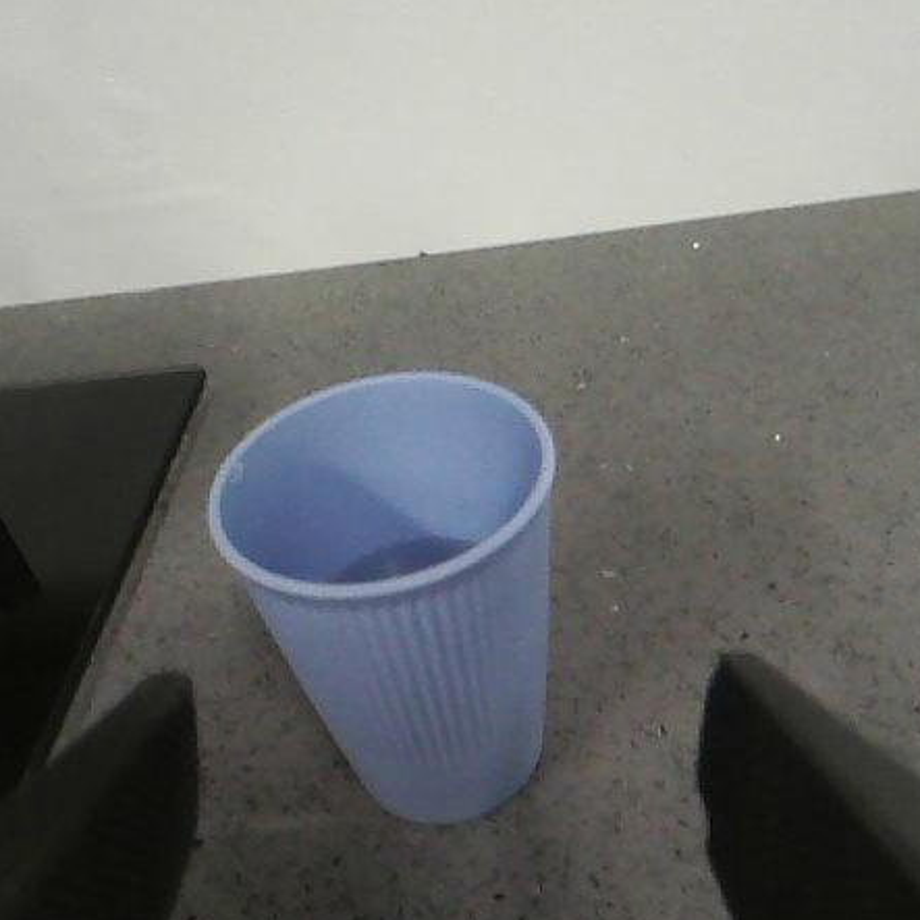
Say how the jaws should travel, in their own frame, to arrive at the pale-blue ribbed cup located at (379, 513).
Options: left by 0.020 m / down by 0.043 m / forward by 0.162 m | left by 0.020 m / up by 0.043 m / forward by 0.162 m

left by 0.020 m / down by 0.043 m / forward by 0.162 m

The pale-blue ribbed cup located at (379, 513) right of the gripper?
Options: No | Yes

No

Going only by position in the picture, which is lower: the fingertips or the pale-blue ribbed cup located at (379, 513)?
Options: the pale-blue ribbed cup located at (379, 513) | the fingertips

the fingertips

